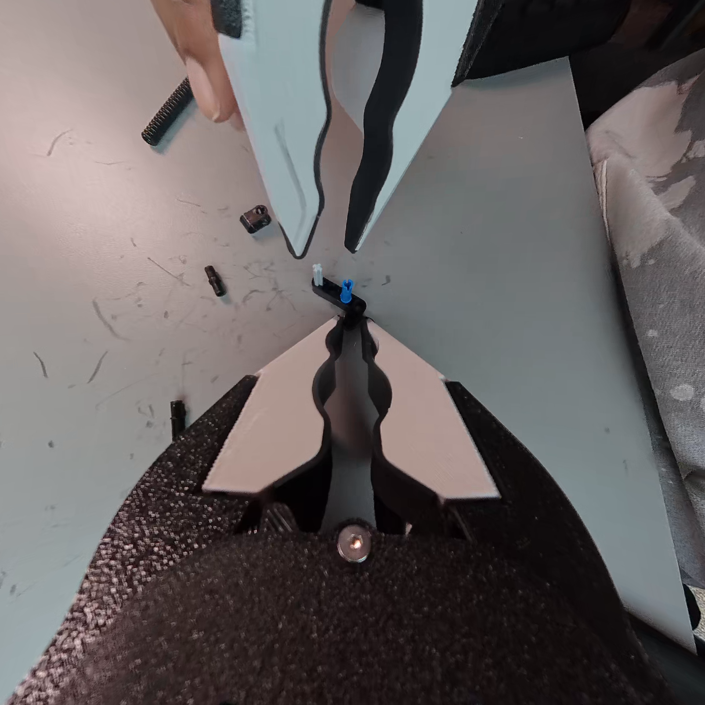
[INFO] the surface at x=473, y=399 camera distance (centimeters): 8.9
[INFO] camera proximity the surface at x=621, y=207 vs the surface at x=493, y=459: surface at x=493, y=459
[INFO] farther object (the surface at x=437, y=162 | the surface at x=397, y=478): surface at x=437, y=162
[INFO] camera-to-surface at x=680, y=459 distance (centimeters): 14.6
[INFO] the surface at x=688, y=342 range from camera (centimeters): 13.5
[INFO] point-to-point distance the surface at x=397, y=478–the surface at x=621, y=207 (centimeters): 20.9
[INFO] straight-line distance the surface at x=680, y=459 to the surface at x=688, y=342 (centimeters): 5.9
